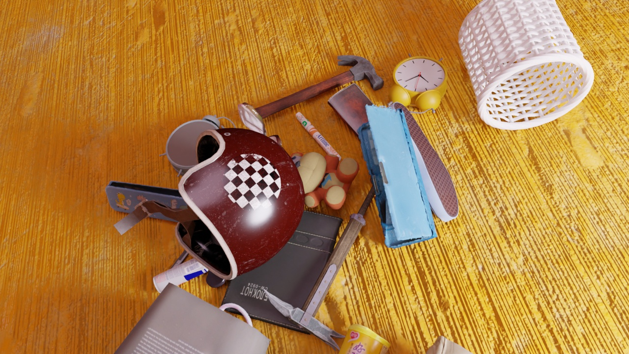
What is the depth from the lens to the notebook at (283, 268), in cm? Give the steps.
Edges: (307, 211), (270, 323)
Physical span across the view ≈ 20.8 cm
Apparent span = √((307 − 270)² + (323 − 211)²) = 118 px
Focal length ≈ 450 px
Depth = focal length × physical span / apparent span = 450 × 20.8 / 118 = 79.3 cm
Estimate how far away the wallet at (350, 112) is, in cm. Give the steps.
Edges: (339, 90), (367, 122)
Physical span across the view ≈ 8.5 cm
Apparent span = √((367 − 339)² + (122 − 90)²) = 43 px
Depth = focal length × physical span / apparent span = 450 × 8.5 / 43 = 89.0 cm
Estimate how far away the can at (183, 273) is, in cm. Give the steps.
Edges: (154, 286), (202, 264)
Physical span across the view ≈ 9.3 cm
Apparent span = √((202 − 154)² + (286 − 264)²) = 53 px
Depth = focal length × physical span / apparent span = 450 × 9.3 / 53 = 79.0 cm
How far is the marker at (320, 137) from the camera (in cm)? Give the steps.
Edges: (297, 112), (339, 159)
Physical span across the view ≈ 13.0 cm
Apparent span = √((339 − 297)² + (159 − 112)²) = 63 px
Depth = focal length × physical span / apparent span = 450 × 13.0 / 63 = 92.9 cm
